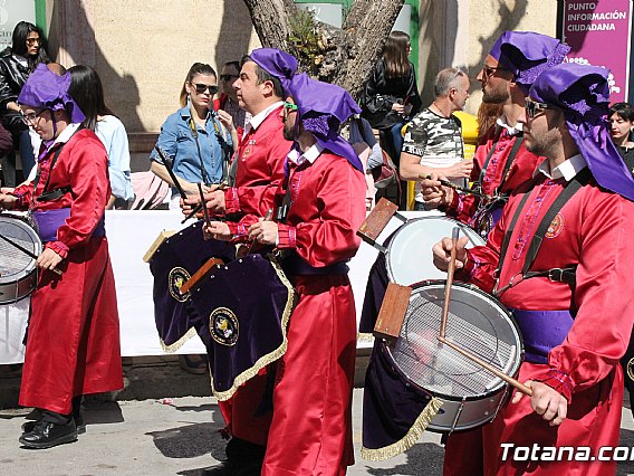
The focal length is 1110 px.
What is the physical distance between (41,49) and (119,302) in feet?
11.3

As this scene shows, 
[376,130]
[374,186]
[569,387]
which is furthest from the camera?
[376,130]

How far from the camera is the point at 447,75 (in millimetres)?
8255

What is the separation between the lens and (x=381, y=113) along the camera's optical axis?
10277 mm

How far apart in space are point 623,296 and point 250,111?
2.66 meters

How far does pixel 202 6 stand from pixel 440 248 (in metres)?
7.78

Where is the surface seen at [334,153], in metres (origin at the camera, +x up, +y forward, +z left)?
(0.37, 4.93, -0.08)

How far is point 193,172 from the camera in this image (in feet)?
26.2

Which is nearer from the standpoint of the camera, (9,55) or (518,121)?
(518,121)

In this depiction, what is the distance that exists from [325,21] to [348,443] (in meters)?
7.28

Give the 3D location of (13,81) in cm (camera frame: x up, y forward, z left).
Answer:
(132, 929, 255)

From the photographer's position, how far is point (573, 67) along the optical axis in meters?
3.72

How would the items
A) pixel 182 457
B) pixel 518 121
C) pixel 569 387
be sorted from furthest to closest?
1. pixel 182 457
2. pixel 518 121
3. pixel 569 387

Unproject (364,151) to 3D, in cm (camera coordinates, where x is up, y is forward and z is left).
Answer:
(65, 835, -36)

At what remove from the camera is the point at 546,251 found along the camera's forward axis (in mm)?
3732

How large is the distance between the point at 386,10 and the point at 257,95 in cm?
373

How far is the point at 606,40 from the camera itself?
34.0ft

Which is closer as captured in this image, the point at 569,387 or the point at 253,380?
the point at 569,387

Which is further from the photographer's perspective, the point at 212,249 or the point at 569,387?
the point at 212,249

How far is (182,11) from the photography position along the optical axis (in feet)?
36.7

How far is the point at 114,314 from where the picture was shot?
670 centimetres

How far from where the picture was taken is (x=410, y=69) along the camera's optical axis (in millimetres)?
10442

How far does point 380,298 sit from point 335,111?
0.86 metres
